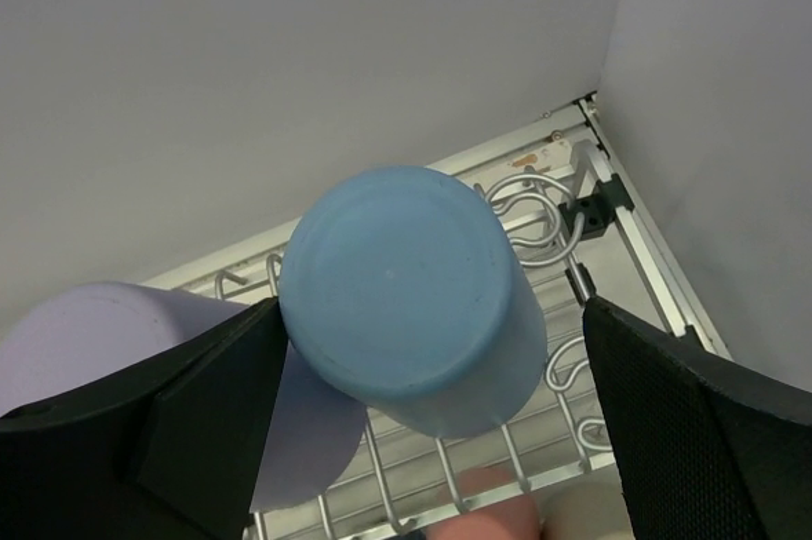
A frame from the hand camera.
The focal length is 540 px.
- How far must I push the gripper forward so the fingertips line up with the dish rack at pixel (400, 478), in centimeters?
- 4.1 cm
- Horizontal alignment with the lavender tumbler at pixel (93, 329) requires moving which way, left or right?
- Left
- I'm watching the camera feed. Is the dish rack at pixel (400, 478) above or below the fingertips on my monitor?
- Below
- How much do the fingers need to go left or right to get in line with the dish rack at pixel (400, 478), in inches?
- Left: 1.2 in
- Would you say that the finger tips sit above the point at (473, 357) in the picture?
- Yes
